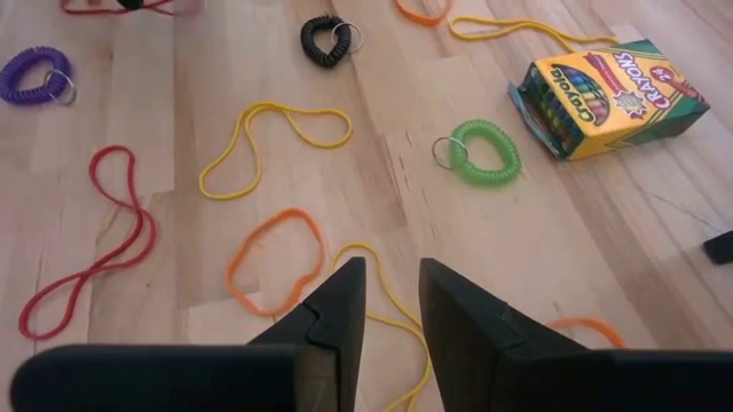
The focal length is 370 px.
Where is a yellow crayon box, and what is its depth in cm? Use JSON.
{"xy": [606, 93], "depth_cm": 25.1}
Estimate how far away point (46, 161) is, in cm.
24.4
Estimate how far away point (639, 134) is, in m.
0.250
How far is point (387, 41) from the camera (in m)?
0.306
